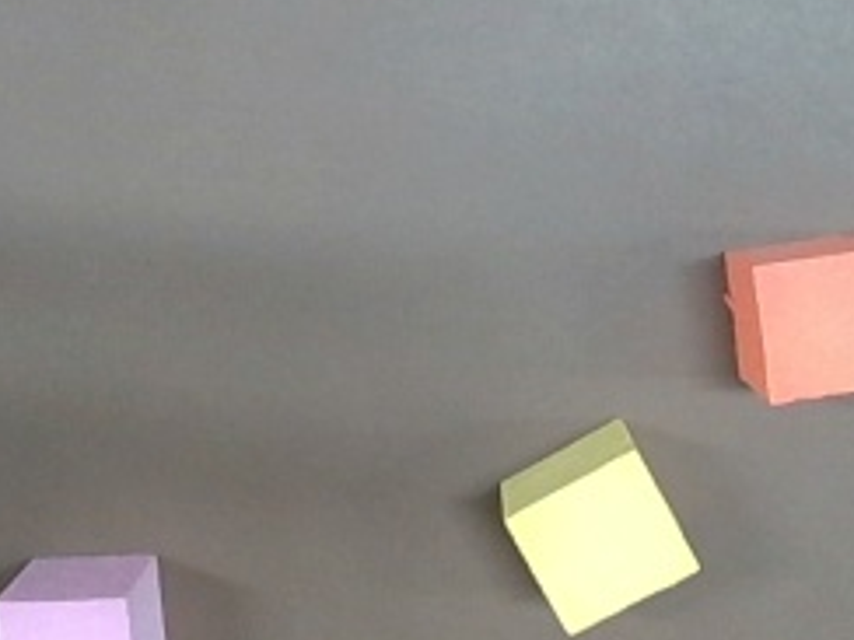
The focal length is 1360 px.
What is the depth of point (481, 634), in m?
0.637
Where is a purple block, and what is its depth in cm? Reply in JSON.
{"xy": [75, 620], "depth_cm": 57.7}
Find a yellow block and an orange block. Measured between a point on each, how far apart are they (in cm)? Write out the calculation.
Yellow block: at (596, 533), depth ≈ 56.8 cm
Orange block: at (824, 306), depth ≈ 55.1 cm
Difference across the image ≈ 13.2 cm
Depth difference = 56.8 - 55.1 = 1.7 cm
Total distance = sqrt(difference across the image^2 + depth difference^2) = sqrt(13.2^2 + 1.7^2) = 13.3 cm
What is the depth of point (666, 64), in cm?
59.7
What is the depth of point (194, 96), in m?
0.604
